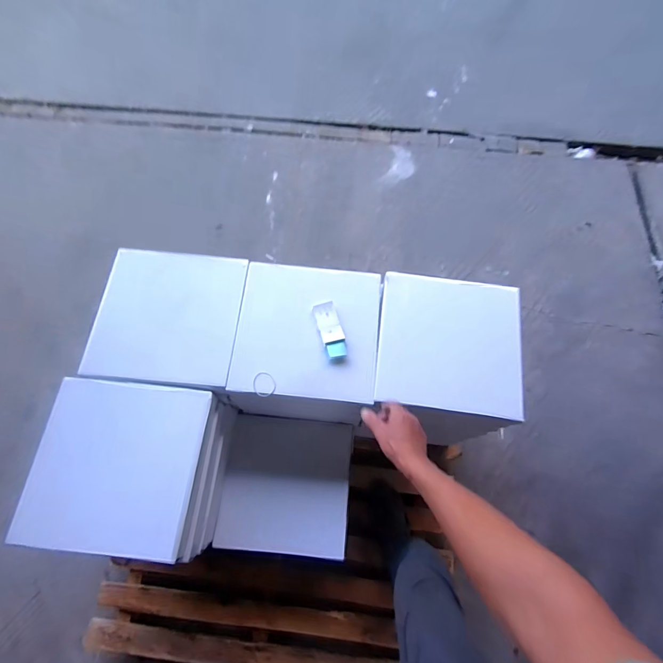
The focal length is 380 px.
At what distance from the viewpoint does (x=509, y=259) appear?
168.5cm

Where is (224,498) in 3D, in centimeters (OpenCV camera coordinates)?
(-27.1, 42.0, 96.2)

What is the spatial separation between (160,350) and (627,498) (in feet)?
5.162

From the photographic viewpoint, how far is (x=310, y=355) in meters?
0.838

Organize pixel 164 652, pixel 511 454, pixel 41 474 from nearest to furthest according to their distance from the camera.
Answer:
1. pixel 41 474
2. pixel 164 652
3. pixel 511 454

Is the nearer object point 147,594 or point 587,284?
point 147,594

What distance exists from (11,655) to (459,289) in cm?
167.4

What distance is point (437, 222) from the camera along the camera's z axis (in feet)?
5.562

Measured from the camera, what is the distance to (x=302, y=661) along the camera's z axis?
106.7cm

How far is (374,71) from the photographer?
2.136 metres

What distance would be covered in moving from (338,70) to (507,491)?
2.301 metres

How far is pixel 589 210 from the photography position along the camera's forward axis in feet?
5.910

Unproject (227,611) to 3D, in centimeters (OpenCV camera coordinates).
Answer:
(-29.6, 79.9, 109.1)

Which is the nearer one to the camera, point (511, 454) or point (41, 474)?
point (41, 474)

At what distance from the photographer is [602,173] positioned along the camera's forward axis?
73.84 inches

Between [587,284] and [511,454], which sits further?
[587,284]

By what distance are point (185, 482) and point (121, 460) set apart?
15.0 cm

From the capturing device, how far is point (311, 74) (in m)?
2.170

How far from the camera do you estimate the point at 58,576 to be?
47.81 inches

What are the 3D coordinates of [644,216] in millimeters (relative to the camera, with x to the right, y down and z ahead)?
(1495, -549, 1825)

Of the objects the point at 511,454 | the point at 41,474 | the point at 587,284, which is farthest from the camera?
the point at 587,284

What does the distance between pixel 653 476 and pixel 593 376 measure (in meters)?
0.376

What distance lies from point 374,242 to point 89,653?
1.673 metres
